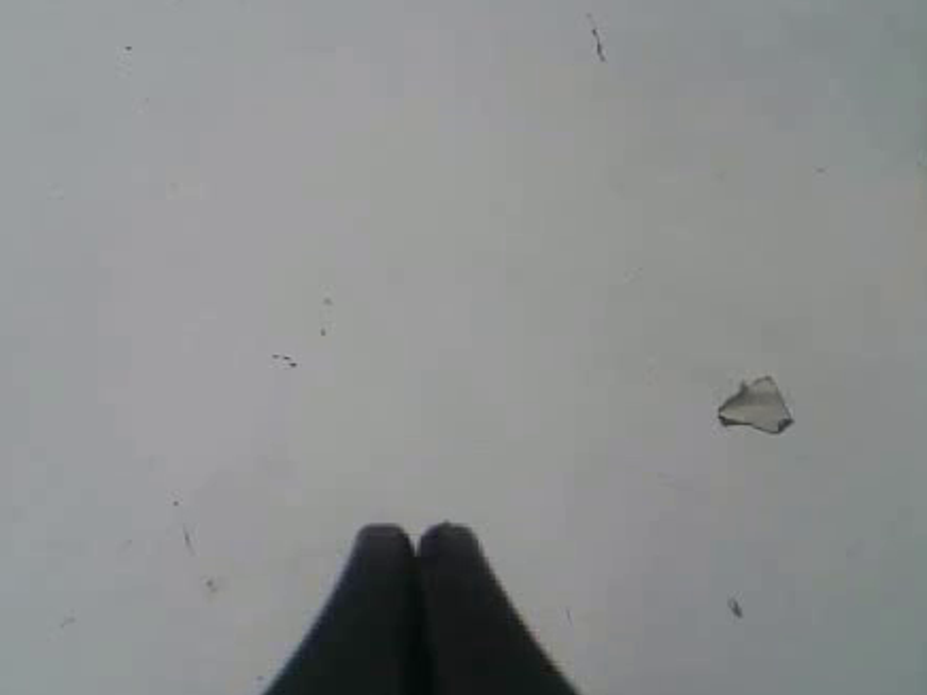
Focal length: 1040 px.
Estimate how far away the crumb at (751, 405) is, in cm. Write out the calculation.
Physical size: about 1.9 cm
Endpoints: (721, 405), (787, 405)
Size in the image = 787 - 721 = 66 px
Depth = focal length * physical size / size in the image = 1040 * 1.9 / 66 = 29.9 cm
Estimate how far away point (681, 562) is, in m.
0.273
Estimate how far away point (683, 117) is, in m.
0.427
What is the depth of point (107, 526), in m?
0.284
